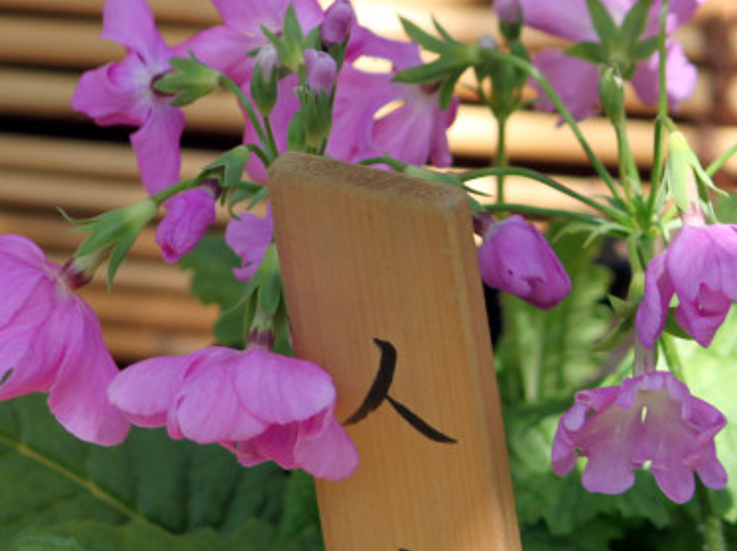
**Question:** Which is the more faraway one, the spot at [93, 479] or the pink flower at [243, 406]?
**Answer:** My answer is the spot at [93, 479].

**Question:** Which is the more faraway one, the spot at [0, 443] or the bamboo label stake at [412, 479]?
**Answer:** My answer is the spot at [0, 443].

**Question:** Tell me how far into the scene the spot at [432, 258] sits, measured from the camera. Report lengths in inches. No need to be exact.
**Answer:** 14 inches or so.

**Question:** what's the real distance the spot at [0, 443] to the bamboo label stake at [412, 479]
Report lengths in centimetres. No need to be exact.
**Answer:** Approximately 10 centimetres.

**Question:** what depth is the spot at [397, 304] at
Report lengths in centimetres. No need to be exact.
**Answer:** Somewhere near 35 centimetres.

